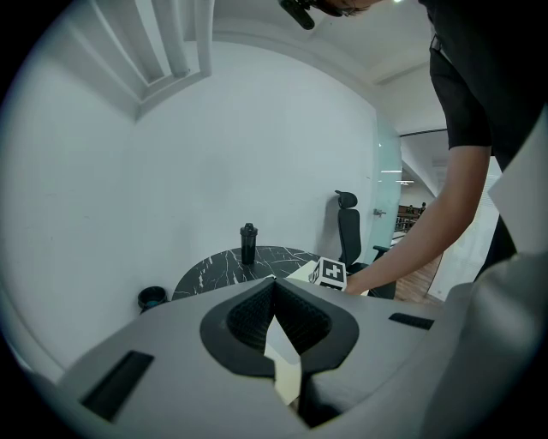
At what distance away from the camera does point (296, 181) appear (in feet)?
3.563

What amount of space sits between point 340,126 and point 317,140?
1.315ft

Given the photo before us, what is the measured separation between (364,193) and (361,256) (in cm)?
88.7

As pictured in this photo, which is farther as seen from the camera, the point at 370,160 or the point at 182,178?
the point at 370,160

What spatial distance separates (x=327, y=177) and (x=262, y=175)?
2.117 ft

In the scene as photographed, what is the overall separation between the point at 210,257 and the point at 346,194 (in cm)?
123.3

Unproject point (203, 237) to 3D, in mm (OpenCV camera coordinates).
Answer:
(-560, 150, 918)

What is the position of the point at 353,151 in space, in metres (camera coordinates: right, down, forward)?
(0.876, -0.753, 1.246)

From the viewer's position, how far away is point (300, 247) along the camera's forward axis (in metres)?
1.228

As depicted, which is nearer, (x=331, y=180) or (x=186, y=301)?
(x=186, y=301)

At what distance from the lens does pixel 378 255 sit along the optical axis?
114.8cm

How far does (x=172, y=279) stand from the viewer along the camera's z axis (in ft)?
2.880

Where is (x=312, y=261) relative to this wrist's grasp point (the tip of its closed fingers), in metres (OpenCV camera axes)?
(0.208, 0.205, 0.606)

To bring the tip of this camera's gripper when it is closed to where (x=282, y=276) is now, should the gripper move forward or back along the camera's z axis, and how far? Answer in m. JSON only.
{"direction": "forward", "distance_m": 0.470}

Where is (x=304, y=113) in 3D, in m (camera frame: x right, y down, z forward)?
(0.262, -0.958, 0.988)

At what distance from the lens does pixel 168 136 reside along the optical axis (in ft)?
2.267

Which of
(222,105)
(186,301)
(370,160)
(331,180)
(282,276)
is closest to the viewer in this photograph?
(186,301)

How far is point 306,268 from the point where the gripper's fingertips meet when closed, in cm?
59.4

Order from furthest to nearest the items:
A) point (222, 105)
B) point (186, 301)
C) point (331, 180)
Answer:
point (331, 180) → point (222, 105) → point (186, 301)

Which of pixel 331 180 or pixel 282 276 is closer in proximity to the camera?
pixel 282 276

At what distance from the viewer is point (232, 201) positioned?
0.944 meters

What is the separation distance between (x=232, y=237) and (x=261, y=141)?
0.802m

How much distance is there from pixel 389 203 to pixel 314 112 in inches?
67.43

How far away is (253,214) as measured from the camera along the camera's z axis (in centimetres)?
101.8

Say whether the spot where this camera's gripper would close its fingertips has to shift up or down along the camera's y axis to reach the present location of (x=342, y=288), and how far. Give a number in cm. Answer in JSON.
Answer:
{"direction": "down", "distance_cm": 10.0}

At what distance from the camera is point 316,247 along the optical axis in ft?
4.261

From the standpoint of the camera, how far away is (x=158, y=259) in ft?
2.687
